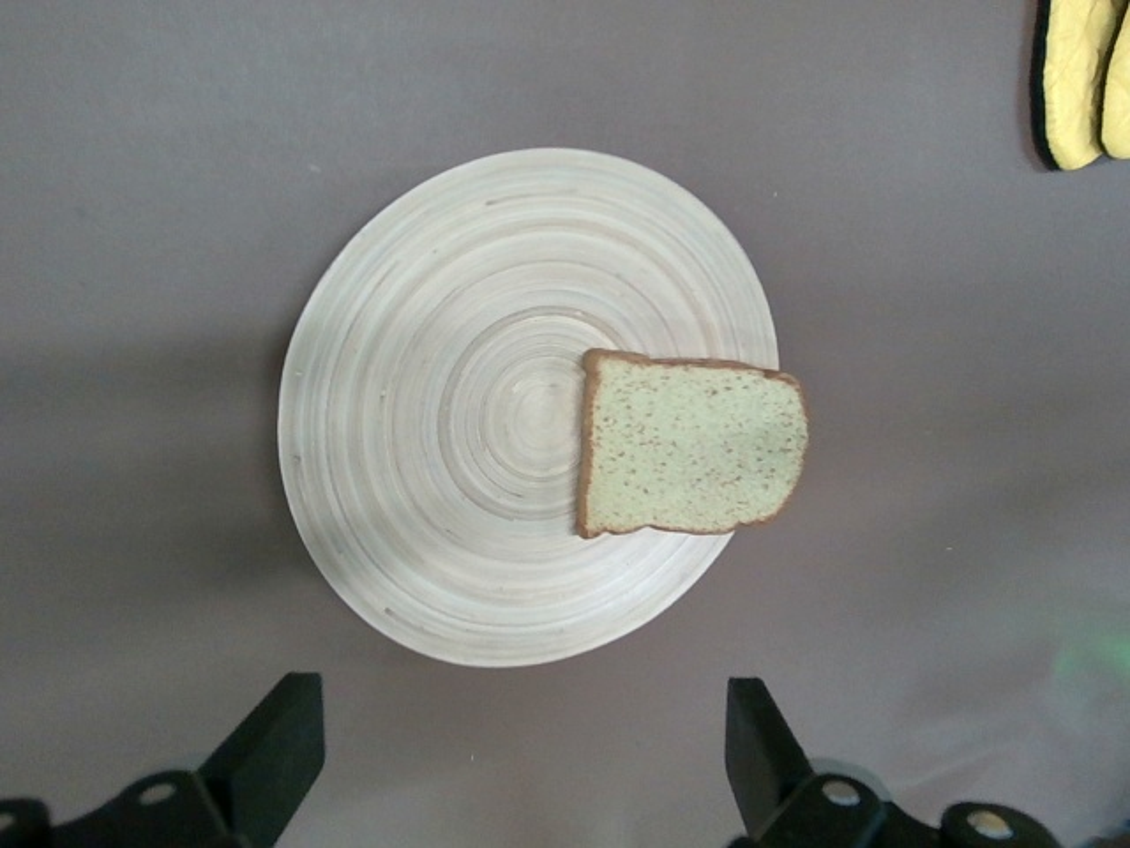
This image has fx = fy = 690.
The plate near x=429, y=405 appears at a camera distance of 378 mm.
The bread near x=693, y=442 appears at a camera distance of 419 mm.
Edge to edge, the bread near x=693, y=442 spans 141 mm.
